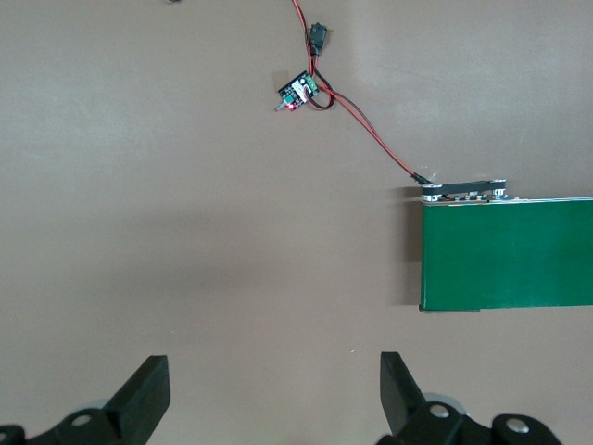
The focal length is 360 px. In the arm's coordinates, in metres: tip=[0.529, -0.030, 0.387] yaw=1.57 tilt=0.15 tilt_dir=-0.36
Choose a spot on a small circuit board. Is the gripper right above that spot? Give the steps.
Small circuit board: at (301, 87)
Going straight down, the gripper lands at: (306, 208)
Error right in the image ≈ -0.005 m
Error up in the image ≈ 0.174 m
Image right, in the arm's axes = (cos(yaw), sin(yaw)) = (cos(1.57), sin(1.57)) = (0.001, 1.000)
Image up, in the arm's axes = (-sin(yaw), cos(yaw)) = (-1.000, 0.001)
Move = error right * image right + error up * image up = -0.005 * (0.001, 1.000) + 0.174 * (-1.000, 0.001) = (-0.174, -0.005) m
Goal = tip + move = (0.529, -0.030) + (-0.174, -0.005) = (0.355, -0.035) m
Distance to move = sqrt((-0.174)^2 + (-0.005)^2) = 0.174 m
Lined up (within 0.02 m)? 0.174 >= 0.02, so no
